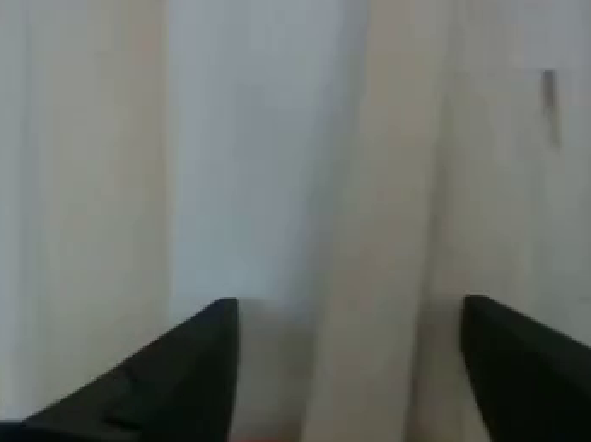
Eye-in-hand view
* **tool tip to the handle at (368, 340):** 1.1 cm
